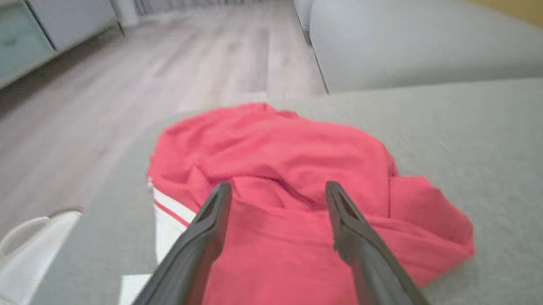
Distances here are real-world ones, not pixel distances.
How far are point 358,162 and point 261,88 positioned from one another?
1134mm

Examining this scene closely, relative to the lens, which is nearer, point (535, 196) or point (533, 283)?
point (533, 283)

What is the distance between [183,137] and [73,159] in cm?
95.9

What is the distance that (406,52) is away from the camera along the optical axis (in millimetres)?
550

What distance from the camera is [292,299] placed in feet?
0.461

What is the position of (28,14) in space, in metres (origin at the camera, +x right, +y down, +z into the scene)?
(-1.489, -0.853, 1.462)

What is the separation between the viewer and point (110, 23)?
221.8 centimetres

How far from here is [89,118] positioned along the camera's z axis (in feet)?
3.910

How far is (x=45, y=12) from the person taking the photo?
5.094 feet

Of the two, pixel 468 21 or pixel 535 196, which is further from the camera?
pixel 468 21

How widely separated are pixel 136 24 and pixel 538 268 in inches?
133.50

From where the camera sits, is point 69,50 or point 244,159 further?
point 69,50

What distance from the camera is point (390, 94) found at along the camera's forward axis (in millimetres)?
359

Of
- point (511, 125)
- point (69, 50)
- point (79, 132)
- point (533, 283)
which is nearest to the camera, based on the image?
point (533, 283)

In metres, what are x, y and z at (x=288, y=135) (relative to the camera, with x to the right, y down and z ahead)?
(0.016, -0.015, 0.222)

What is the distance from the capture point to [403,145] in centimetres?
25.7

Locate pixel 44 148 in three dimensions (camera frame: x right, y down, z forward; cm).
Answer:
(-99.6, -2.0, 103.7)

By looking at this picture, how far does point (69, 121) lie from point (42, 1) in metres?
1.006

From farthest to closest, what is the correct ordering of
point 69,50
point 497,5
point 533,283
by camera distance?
1. point 69,50
2. point 497,5
3. point 533,283

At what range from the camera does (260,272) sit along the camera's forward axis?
0.151m

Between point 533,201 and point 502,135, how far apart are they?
0.094m

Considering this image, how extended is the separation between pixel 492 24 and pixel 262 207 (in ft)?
2.798

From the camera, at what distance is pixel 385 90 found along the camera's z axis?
373 mm
